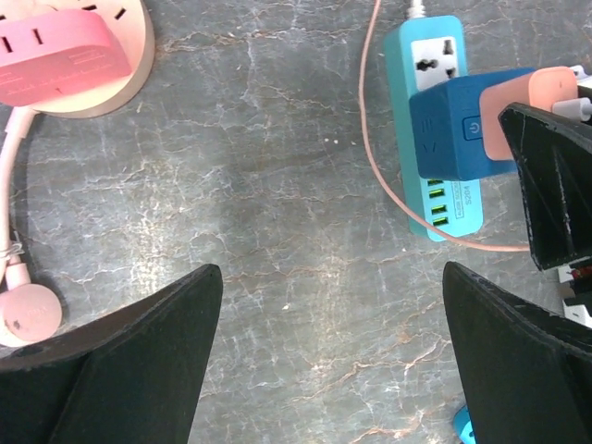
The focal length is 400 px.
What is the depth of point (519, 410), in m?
0.088
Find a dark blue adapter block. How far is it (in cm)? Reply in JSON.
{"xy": [452, 159], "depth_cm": 23.3}
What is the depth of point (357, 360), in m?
0.333
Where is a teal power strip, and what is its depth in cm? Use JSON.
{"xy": [445, 201], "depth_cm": 29.6}
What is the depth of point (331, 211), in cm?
30.7
